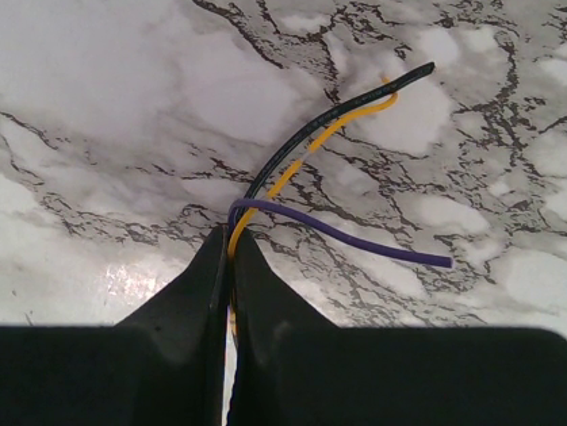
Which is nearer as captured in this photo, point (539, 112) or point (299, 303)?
point (299, 303)

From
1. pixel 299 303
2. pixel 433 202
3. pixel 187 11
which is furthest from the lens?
pixel 433 202

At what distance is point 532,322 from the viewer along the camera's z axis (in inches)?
6.42

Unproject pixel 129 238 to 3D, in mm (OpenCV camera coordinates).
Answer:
(-45, 7, 152)

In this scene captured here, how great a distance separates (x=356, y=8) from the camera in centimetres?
12.8

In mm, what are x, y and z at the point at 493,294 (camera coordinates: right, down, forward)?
(60, 23, 159)

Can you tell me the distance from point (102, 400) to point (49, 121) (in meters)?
0.125

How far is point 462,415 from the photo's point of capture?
32 millimetres

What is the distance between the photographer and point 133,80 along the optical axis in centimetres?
13.4

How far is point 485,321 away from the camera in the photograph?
0.163 meters

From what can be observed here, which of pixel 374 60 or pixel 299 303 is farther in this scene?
pixel 374 60

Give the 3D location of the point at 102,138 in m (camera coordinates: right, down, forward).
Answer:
(-0.049, -0.020, 0.140)

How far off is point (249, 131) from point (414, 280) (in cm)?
6.4

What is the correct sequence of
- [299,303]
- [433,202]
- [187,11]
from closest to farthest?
[299,303] < [187,11] < [433,202]

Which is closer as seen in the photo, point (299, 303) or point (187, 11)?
point (299, 303)

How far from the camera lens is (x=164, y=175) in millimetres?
144

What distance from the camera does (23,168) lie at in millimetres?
143

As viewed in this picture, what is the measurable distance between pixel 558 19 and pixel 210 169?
0.094 metres

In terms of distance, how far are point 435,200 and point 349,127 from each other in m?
0.031

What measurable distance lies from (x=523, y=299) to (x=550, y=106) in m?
0.056

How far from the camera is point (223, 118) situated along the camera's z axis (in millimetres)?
138

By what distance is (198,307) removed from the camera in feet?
0.293

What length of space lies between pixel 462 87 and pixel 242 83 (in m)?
0.056
